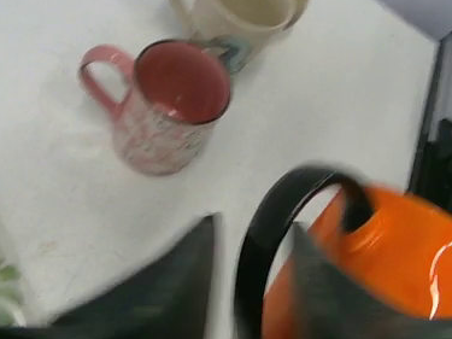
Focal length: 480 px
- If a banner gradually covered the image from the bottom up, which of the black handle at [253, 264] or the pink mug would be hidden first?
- the black handle
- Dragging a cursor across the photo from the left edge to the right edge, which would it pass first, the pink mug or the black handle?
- the pink mug
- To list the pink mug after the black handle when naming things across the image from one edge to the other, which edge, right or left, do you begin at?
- right
